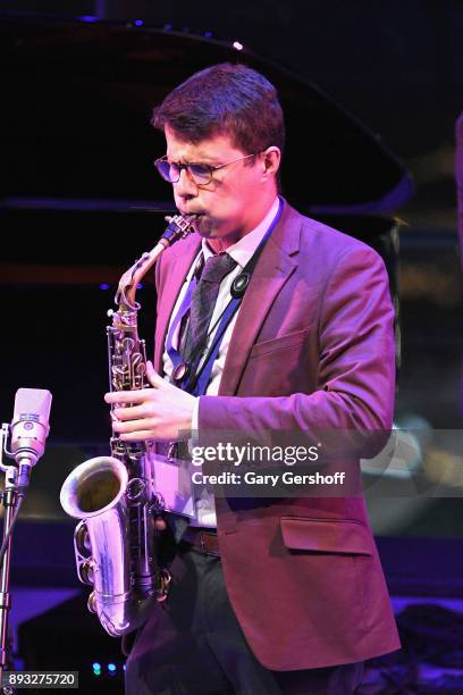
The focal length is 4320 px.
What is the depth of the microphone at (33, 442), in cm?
650.8
